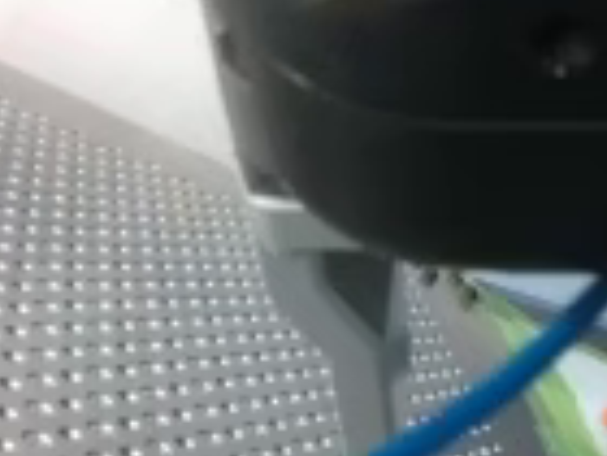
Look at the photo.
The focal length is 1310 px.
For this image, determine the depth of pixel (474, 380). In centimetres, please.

67.5 centimetres.

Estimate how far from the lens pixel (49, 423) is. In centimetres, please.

44.0 centimetres.

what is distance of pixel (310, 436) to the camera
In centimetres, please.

52.0 centimetres.

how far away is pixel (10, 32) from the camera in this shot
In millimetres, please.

1207 millimetres.

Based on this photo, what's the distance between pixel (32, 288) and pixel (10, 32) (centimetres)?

71.9 centimetres.

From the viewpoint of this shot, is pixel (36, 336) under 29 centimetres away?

No.

